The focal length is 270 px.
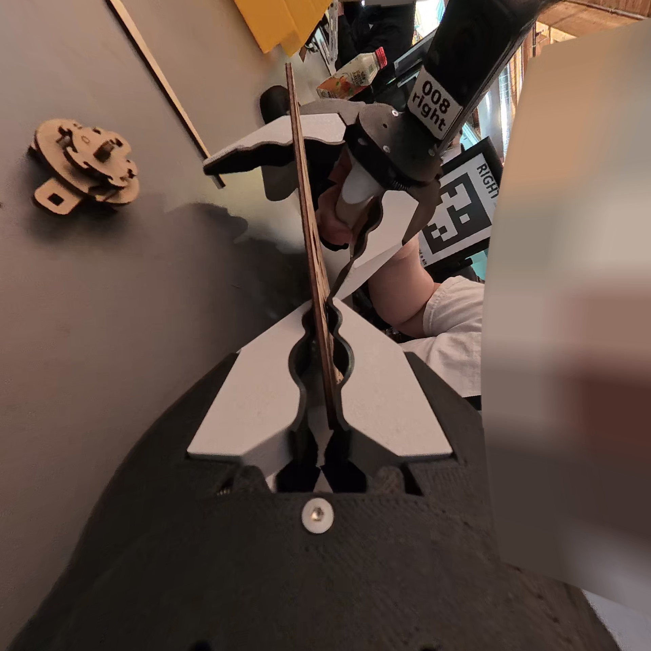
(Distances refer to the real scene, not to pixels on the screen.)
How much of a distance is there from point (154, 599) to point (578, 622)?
6.4cm

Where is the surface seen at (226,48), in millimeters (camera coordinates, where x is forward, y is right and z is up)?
(262, -95, 266)

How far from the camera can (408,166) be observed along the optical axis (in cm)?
19.4

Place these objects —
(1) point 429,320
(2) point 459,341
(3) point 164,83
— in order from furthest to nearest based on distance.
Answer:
(1) point 429,320
(2) point 459,341
(3) point 164,83

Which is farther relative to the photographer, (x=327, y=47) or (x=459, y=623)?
(x=327, y=47)

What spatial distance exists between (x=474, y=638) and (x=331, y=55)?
1.47 m

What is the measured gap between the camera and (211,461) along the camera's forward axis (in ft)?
0.21

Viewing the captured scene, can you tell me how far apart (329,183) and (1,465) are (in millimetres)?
251

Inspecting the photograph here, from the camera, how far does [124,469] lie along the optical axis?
6.2 centimetres

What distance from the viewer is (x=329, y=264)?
0.34 meters

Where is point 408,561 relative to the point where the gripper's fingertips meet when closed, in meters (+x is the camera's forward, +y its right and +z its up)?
(-0.108, 0.014, -0.053)

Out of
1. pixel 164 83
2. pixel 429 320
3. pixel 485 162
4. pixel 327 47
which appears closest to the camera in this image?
pixel 164 83

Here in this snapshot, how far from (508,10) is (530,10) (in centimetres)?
1.0

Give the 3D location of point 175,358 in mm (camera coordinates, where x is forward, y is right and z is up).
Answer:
(123, -68, -15)

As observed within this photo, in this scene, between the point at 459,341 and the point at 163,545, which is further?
the point at 459,341

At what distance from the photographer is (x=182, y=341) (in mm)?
129

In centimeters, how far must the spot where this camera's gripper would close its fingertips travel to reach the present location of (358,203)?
10.6

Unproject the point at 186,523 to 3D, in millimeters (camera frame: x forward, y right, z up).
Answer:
(49, -25, -36)

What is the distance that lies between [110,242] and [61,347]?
0.05 meters

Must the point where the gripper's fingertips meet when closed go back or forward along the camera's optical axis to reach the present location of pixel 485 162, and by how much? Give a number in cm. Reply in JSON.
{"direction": "forward", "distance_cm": 51.8}

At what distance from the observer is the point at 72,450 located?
84mm

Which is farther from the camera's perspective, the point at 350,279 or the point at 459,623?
the point at 350,279

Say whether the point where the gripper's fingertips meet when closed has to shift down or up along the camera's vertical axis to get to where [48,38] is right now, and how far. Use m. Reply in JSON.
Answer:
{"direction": "up", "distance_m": 0.107}

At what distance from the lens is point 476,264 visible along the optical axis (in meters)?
1.63

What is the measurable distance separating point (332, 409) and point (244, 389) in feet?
0.11

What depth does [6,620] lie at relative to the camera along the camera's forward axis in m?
0.07

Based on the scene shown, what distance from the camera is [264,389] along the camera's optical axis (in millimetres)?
82
